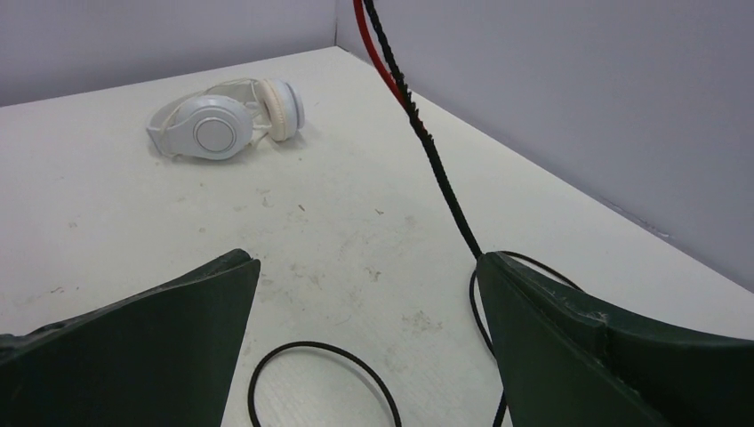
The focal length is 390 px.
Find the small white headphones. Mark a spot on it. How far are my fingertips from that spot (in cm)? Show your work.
Where the fingertips would meet: at (366, 260), depth ≈ 14.9 cm
Small white headphones: at (203, 126), depth ≈ 45.6 cm
Ahead = object depth - fingertip depth = 45.6 - 14.9 = 30.7 cm
Right of the fingertips ≈ -20.0 cm
Down from the fingertips ≈ -12.0 cm
Distance = √(ahead² + right² + down²) = √(30.7² + (-20.0)² + (-12.0)²) = 38.6 cm
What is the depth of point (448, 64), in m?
0.667
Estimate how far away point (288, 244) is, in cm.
41.2
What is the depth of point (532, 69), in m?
0.560
